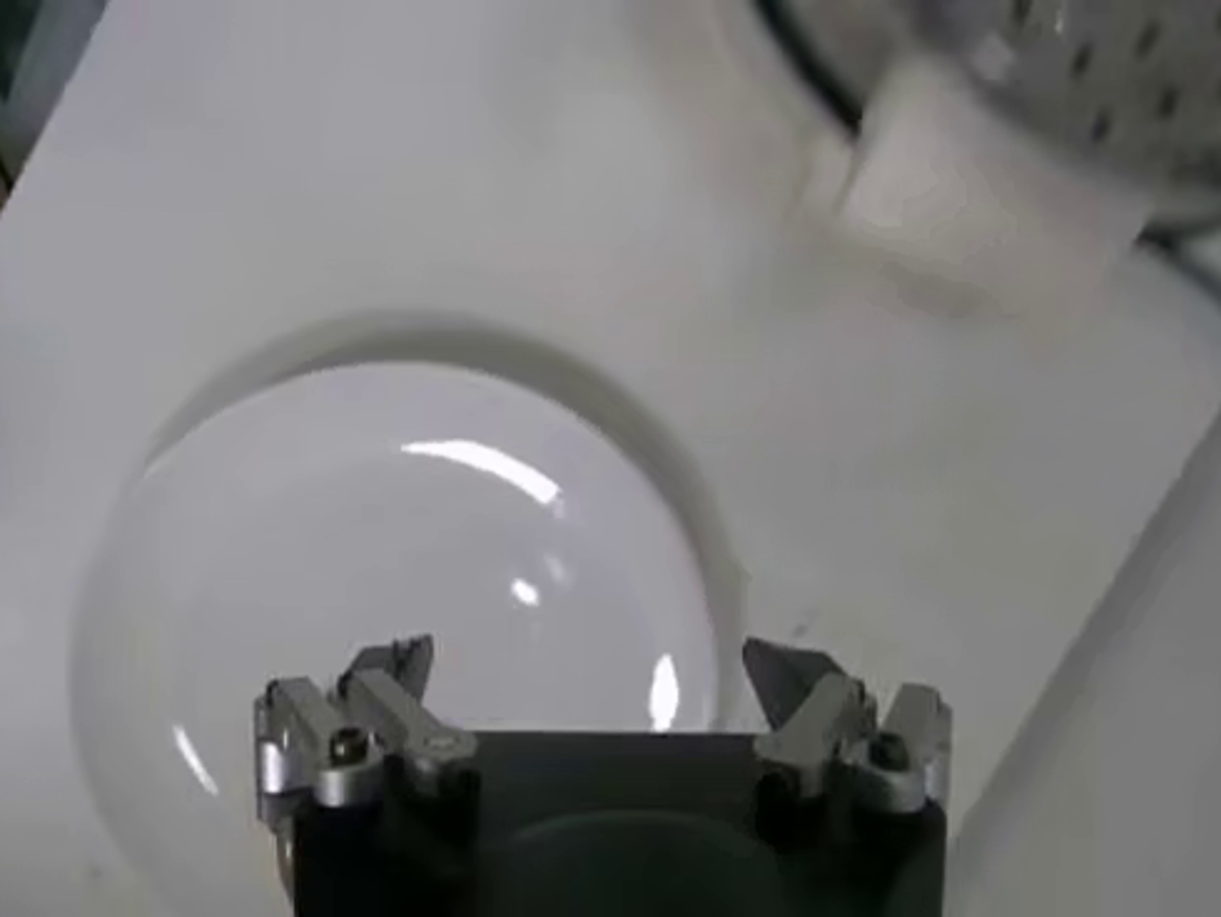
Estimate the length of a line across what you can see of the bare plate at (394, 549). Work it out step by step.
Real span ≈ 30.7 cm
Edges: (74, 665), (667, 508)
Apparent span = √((667 − 74)² + (665 − 508)²) = 613 px
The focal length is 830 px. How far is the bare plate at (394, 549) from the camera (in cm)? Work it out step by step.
Distance from the camera = focal length × real span ÷ apparent span = 830 × 30.7 ÷ 613 = 41.6 cm
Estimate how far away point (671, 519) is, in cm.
43.2
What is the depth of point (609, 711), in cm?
44.1
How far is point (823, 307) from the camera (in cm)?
43.6
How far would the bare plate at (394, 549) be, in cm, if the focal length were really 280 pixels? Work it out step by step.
Distance from the camera = focal length × real span ÷ apparent span = 280 × 30.7 ÷ 613 = 14.0 cm
